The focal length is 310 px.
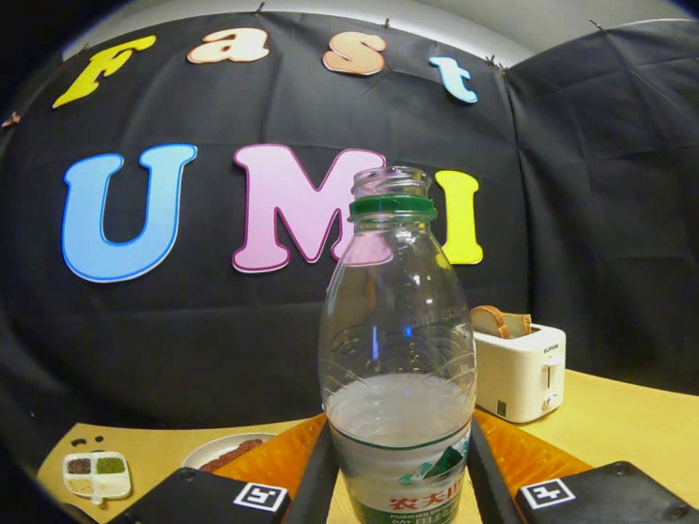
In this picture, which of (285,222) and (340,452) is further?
(285,222)

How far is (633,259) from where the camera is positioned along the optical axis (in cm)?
64.4

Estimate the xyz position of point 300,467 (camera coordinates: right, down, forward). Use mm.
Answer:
(-23, 85, 89)

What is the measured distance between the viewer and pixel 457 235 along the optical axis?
77.4cm

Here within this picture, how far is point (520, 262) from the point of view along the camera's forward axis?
881 mm

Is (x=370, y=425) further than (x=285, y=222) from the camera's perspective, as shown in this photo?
No

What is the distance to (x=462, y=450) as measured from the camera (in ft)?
0.305

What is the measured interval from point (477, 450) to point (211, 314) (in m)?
0.523

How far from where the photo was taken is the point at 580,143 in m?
0.802

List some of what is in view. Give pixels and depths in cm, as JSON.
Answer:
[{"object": "green-and-white label", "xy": [406, 490], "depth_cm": 8.5}, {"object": "pale wooden bench", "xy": [643, 436], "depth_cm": 21.3}]

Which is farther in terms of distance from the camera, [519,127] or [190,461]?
[519,127]

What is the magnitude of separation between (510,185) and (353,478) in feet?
3.429

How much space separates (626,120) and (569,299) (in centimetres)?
80.3

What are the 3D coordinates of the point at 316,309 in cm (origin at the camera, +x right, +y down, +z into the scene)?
(-6.7, 10.5, 59.5)

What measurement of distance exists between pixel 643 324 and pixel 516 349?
0.675m

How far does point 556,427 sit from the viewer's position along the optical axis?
323 millimetres

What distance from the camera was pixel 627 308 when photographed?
25.46 inches

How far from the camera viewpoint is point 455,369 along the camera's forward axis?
95 millimetres
